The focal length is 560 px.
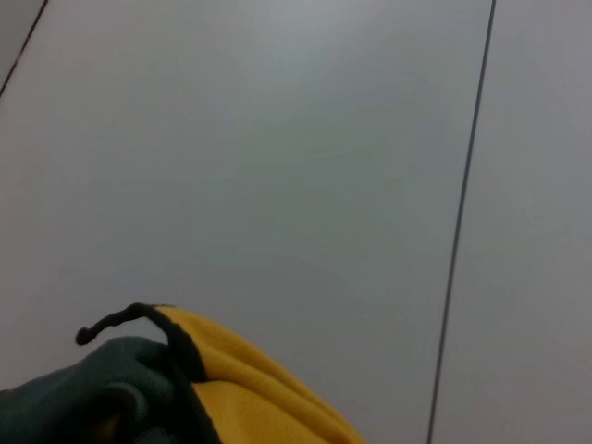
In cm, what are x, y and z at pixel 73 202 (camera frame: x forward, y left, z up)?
(48.2, 18.4, 1.9)

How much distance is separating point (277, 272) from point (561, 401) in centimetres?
25.3

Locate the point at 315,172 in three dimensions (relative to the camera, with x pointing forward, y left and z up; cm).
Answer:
(50.4, -2.3, 4.7)

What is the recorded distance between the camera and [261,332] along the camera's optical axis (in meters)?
0.457

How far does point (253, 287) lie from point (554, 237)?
270 mm

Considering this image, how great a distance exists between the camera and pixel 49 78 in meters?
0.517

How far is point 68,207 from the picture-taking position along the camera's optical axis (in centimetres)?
48.0

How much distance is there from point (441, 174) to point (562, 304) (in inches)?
5.95

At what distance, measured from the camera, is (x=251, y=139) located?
0.510m

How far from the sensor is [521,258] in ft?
1.623

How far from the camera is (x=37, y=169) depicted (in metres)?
0.488

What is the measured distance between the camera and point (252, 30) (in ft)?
1.788

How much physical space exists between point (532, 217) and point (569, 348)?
0.379 feet

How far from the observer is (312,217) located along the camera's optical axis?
49.1 cm
